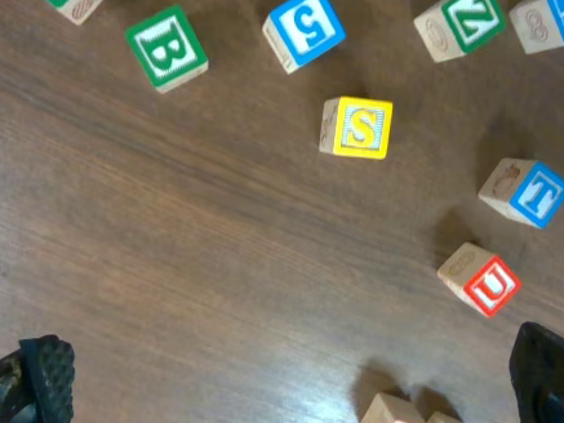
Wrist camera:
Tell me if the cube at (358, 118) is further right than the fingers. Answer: Yes.
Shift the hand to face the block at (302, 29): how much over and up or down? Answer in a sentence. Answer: Move the gripper 1.2 cm right and 6.1 cm up.
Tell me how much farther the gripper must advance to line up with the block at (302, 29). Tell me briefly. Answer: Something like 15.8 cm.
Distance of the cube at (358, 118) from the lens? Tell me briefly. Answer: Close to 22.3 cm.
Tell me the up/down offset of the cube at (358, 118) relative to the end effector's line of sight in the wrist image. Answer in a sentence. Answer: The cube at (358, 118) is 1.7 cm up.
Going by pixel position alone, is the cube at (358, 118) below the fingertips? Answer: No.
